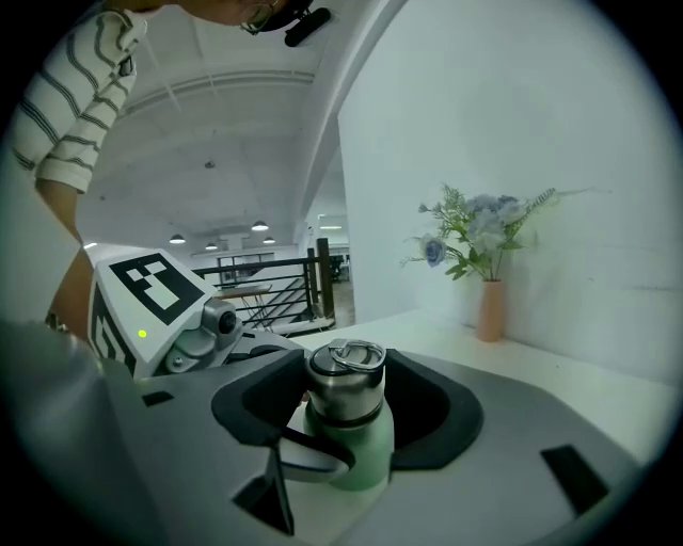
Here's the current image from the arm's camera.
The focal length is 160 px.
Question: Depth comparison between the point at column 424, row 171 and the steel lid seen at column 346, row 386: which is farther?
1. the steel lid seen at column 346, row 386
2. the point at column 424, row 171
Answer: 2. the point at column 424, row 171

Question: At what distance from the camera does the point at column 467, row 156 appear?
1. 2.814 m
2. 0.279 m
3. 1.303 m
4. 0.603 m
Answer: 2. 0.279 m

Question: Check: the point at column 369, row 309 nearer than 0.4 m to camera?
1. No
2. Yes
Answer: 1. No

